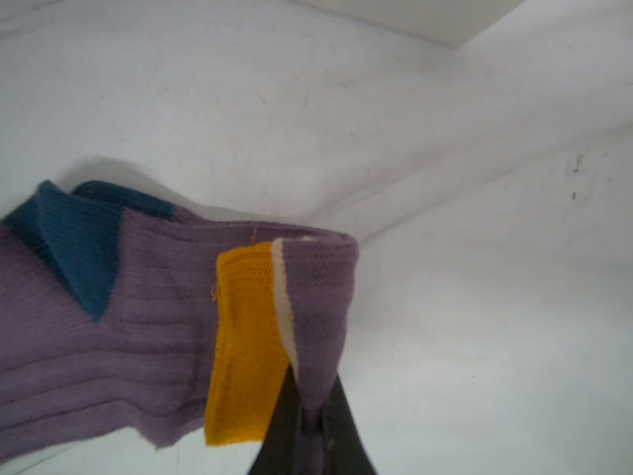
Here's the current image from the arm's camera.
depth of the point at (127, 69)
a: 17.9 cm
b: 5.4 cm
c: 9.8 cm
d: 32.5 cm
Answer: c
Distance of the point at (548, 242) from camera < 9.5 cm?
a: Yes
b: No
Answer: b
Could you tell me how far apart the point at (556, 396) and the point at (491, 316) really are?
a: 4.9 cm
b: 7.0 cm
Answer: b
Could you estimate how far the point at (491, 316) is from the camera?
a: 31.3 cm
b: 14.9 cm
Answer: b
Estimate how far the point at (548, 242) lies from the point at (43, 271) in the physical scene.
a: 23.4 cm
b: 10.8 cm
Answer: a
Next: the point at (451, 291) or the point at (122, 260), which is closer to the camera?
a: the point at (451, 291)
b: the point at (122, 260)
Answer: b
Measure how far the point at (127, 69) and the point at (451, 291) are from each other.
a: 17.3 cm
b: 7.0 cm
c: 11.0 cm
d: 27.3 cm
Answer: a
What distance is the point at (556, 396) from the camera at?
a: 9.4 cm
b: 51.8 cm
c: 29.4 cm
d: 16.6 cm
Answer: d
